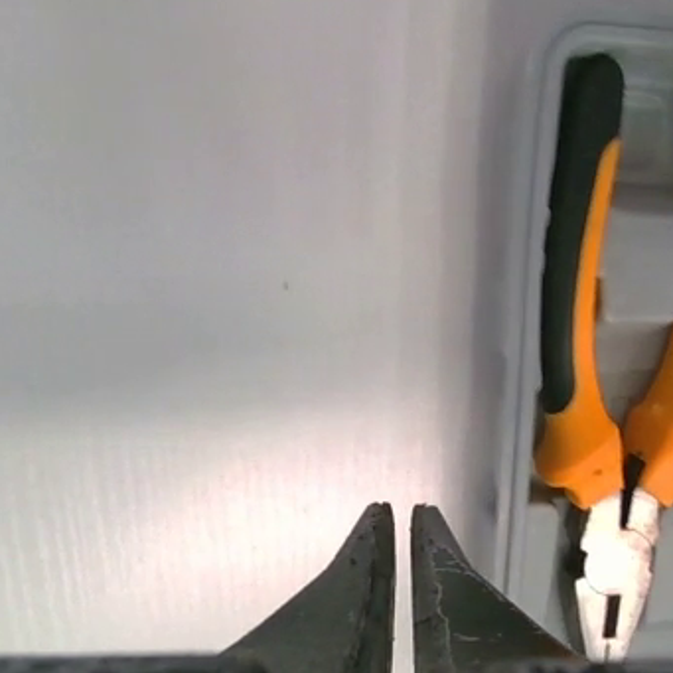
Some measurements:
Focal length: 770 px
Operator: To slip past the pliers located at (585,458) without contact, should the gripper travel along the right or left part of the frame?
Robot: Left.
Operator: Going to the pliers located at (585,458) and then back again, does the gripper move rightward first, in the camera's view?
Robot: Yes.
